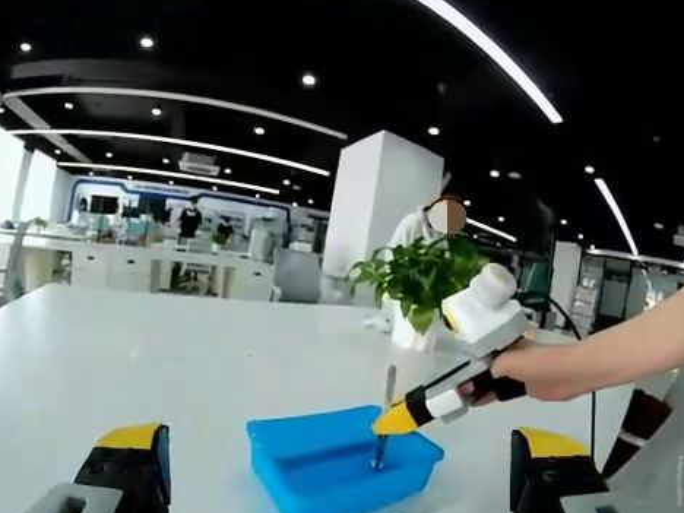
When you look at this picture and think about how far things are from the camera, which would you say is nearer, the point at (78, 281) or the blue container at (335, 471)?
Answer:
blue container at (335, 471)
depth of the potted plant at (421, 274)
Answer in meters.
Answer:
0.744
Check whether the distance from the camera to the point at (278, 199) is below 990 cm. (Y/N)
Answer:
Y
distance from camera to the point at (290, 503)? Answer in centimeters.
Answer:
17.2
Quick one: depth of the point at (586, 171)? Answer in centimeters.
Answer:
272.2
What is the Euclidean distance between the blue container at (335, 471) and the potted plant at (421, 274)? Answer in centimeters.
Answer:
54.7
